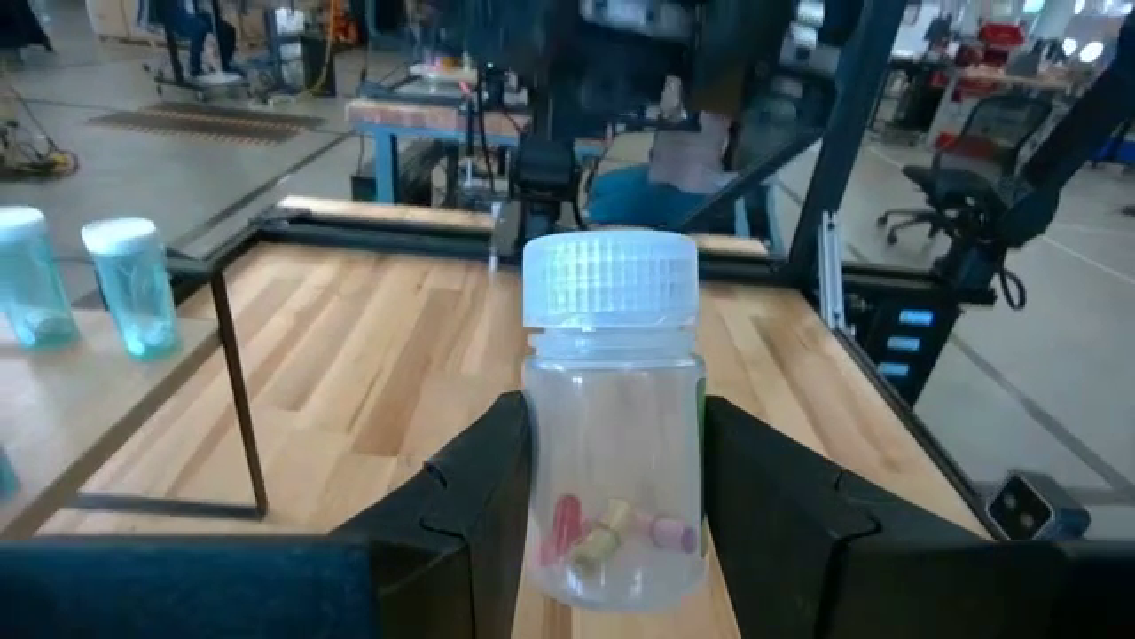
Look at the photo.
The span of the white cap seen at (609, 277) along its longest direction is 3 cm.
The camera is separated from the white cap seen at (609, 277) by 10 cm.
